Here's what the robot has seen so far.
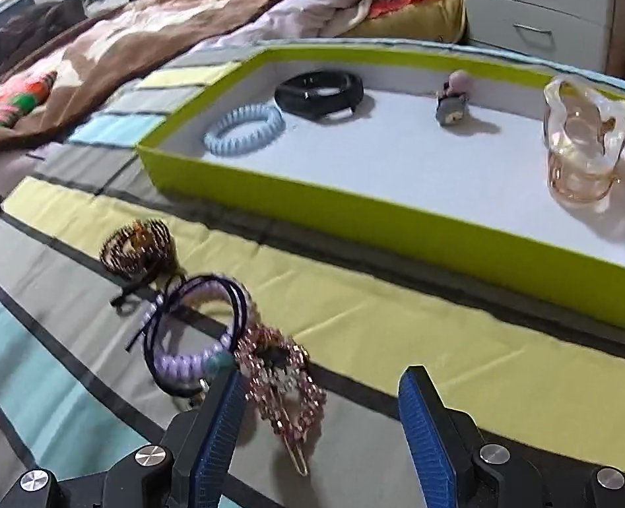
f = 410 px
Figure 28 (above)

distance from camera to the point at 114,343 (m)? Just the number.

0.170

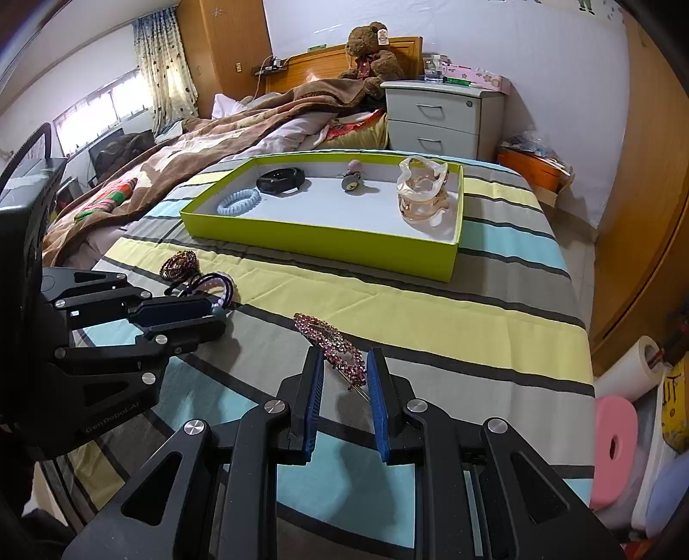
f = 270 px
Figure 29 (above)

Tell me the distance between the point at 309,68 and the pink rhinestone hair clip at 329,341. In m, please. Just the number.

2.008

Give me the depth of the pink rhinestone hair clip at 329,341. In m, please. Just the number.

0.130

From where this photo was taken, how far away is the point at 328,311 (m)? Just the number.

0.169

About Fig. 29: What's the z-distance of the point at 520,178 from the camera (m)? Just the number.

0.281

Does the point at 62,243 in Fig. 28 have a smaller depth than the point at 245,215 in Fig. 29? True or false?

true

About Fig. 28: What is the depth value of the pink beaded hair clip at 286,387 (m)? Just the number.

0.137

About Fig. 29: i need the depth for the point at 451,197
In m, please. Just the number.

0.247

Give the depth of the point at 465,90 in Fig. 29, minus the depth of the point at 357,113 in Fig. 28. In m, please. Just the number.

0.374

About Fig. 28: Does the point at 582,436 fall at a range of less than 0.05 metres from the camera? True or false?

false

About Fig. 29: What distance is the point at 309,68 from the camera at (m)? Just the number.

1.363

